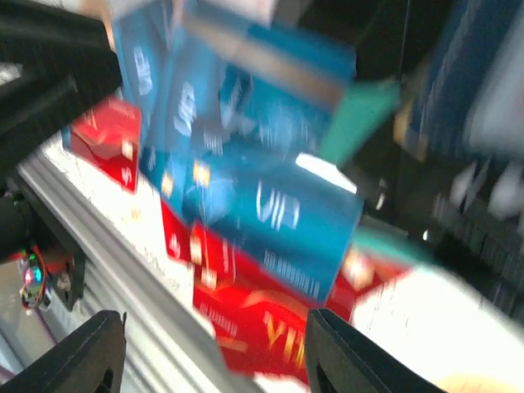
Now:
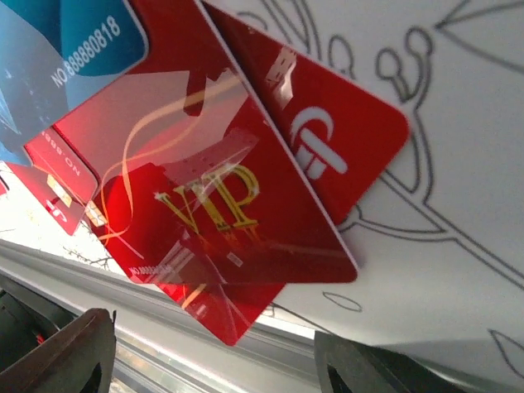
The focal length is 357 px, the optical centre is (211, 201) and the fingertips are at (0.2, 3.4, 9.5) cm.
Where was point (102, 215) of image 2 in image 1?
[214, 282]
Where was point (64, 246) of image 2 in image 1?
[146, 249]
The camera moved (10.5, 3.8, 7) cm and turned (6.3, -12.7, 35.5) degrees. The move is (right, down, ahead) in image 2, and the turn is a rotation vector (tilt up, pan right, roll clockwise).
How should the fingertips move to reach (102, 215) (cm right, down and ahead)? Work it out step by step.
In image 1: (214, 282)
Lens distortion: small
With the camera's turn undone = (214, 282) rotated by (-6.3, 12.7, -35.5) degrees = (354, 283)
Disparity in x = 354 - 102 = 252 px
Pixels from centre = 354 - 211 = 143 px
Depth = (focal length * move right - pixels from centre * move ahead) / disparity = (357 * 10.5 - 143 * 7) / 252 = (3748.5 - 1001) / 252 = 2747.5 / 252 = 10.9 cm
Right of the camera = (x - centre x) * depth / focal length = (102 - 211) * 10.9 / 357 = -3.3 cm
Down from the camera = (y - centre y) * depth / focal length = (215 - 201) * 10.9 / 357 = 0.4 cm
Offset = (right, down, depth) - fingertips = (-3.3, 0.4, 10.9) - (0.2, 3.4, 9.5) = (-3.5, -3.0, 1.4) cm
If I closed now, would that point be between the fingertips? no
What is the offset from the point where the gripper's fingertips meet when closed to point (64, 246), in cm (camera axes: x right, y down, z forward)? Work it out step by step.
In image 1: (146, 249)
Lens distortion: small
With the camera's turn undone = (146, 249) rotated by (-6.3, 12.7, -35.5) degrees = (273, 293)
Disparity in x = 273 - 64 = 209 px
Pixels from centre = 273 - 211 = 62 px
Depth = (focal length * move right - pixels from centre * move ahead) / disparity = (357 * 10.5 - 62 * 7) / 209 = (3748.5 - 434) / 209 = 3314.5 / 209 = 15.9 cm
Right of the camera = (x - centre x) * depth / focal length = (64 - 211) * 15.9 / 357 = -6.5 cm
Down from the camera = (y - centre y) * depth / focal length = (246 - 201) * 15.9 / 357 = 2.0 cm
Offset = (right, down, depth) - fingertips = (-6.5, 2.0, 15.9) - (0.2, 3.4, 9.5) = (-6.7, -1.4, 6.4) cm
If I closed now, would that point be between the fingertips? no
